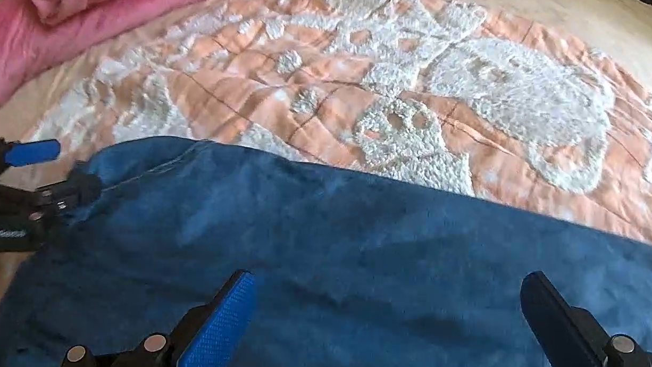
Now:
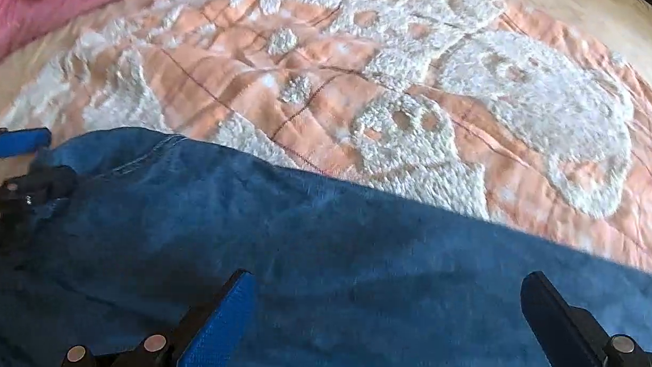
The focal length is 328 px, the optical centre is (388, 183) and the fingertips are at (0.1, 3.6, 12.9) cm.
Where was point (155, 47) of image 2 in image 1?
[176, 71]
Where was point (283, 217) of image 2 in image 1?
[300, 202]
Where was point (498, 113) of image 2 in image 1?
[478, 108]
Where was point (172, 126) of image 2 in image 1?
[199, 138]
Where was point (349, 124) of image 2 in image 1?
[351, 127]
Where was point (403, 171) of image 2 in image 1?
[399, 161]
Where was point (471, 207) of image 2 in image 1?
[459, 188]
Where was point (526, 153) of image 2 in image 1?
[506, 141]
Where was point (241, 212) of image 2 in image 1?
[265, 200]
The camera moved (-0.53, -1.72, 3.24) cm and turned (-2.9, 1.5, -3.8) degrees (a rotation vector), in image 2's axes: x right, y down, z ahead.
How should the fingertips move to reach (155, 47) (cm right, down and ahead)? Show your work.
Match in image 1: (176, 71)
Lens distortion: too large to triangulate
Depth by eye ~ 18.4 cm
Right of the camera ~ -17.6 cm
Down from the camera ~ -10.3 cm
From the fingertips = (right, down, depth) - fingertips = (-17.6, -10.3, 18.4) - (0.1, 3.6, 12.9) = (-17.7, -13.9, 5.5) cm
Between the fingers? no
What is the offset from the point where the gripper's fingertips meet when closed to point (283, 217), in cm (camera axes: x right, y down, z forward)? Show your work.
Match in image 1: (300, 202)
Lens distortion: small
With the camera's turn undone = (300, 202) rotated by (2.9, -1.5, 3.8) degrees = (290, 179)
Shift in y = 179 - 217 = -38 px
Pixels from centre = 179 - 183 = -4 px
Depth = (focal length * move down - pixels from centre * move ahead) / shift = (328 * (-1.72) - (-4) * 3.24) / (-38) = (-564.16 - (-12.96)) / (-38) = -551.2 / (-38) = 14.5 cm
Right of the camera ~ -4.8 cm
Down from the camera ~ 1.5 cm
From the fingertips = (right, down, depth) - fingertips = (-4.8, 1.5, 14.5) - (0.1, 3.6, 12.9) = (-4.9, -2.1, 1.6) cm
Between the fingers? no
